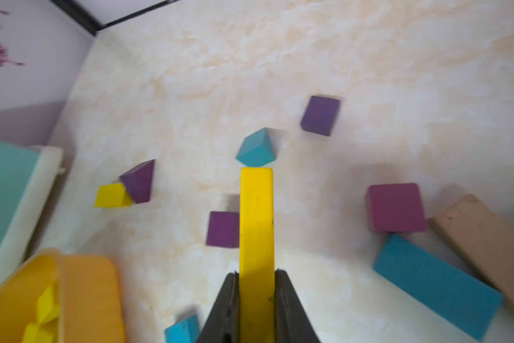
If the photo were cut vertically halfway between the long yellow bar and the pink block at (395, 210), would the long yellow bar be on the right or left piece?
A. right
B. left
B
If you packed items into a bag while scanning the picture left to right, would the long yellow bar go in after the pink block at (395, 210)?
A. no
B. yes
A
In a depth visualization where nearer surfaces are drawn brighter, which would appear darker, the purple cube at (318, 120) or the long yellow bar?
A. the purple cube
B. the long yellow bar
A
If the true camera distance of the long yellow bar were mistakenly recorded as the distance of the pink block at (395, 210), would the recorded value for the pink block at (395, 210) be too low or too high?
A. too low
B. too high
A
